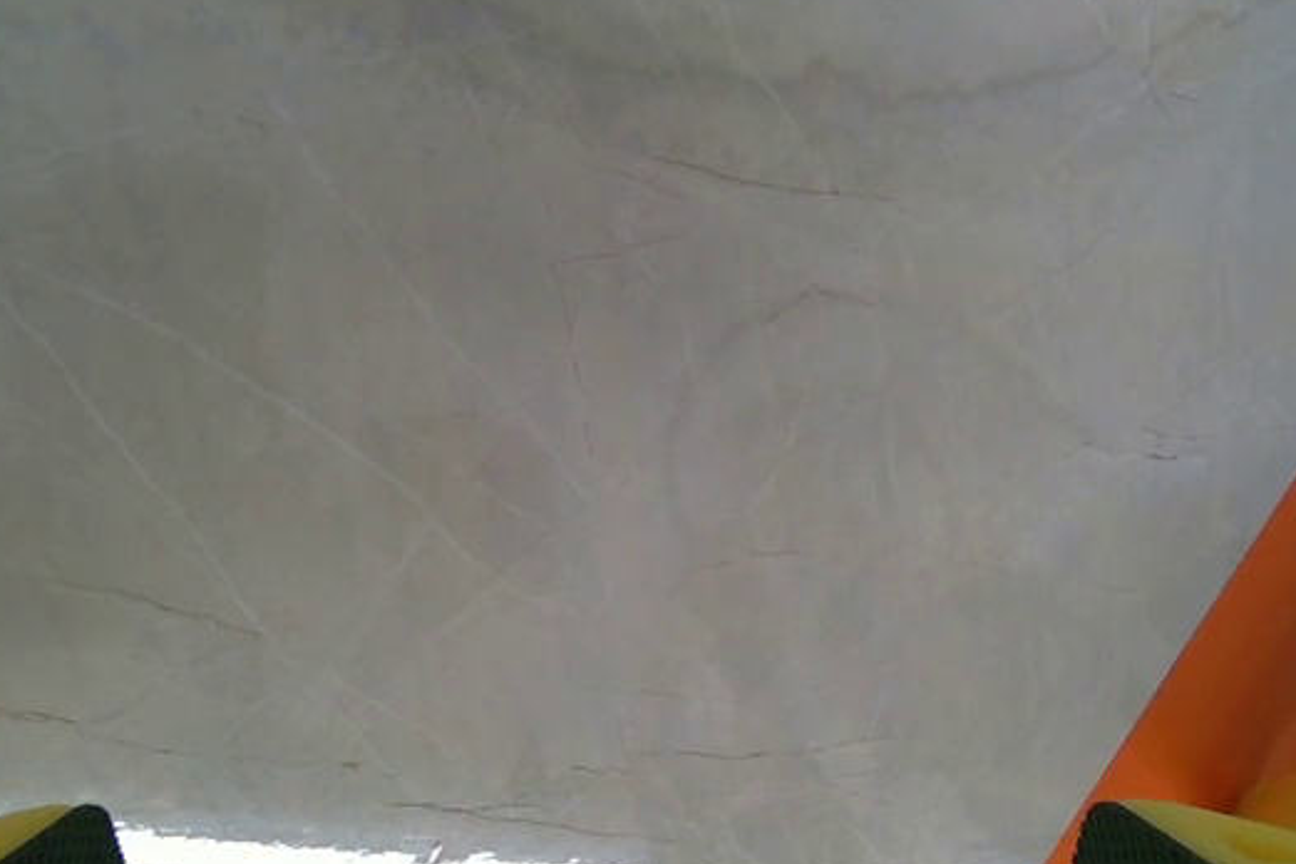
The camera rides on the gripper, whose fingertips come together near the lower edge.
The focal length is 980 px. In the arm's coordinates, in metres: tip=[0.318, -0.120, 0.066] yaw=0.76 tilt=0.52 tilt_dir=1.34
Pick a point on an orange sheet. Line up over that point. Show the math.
Orange sheet: pixel (1282, 681)
Going straight down, the gripper lands at: (438, 682)
Offset right in the image ~ 0.201 m
Offset up in the image ~ -0.035 m
Image right, in the arm's axes = (cos(yaw), sin(yaw)) = (cos(0.76), sin(0.76)) = (0.725, 0.689)
Image up, in the arm's axes = (-sin(yaw), cos(yaw)) = (-0.689, 0.725)
Move = offset right * image right + offset up * image up = 0.201 * (0.725, 0.689) + (-0.035) * (-0.689, 0.725) = (0.170, 0.113) m
New position = tip + move = (0.318, -0.120) + (0.170, 0.113) = (0.488, -0.007) m
Distance to move = sqrt(0.170**2 + 0.113**2) = 0.204 m
Lined up before moving (within 0.02 m)? 0.204 >= 0.02, so no
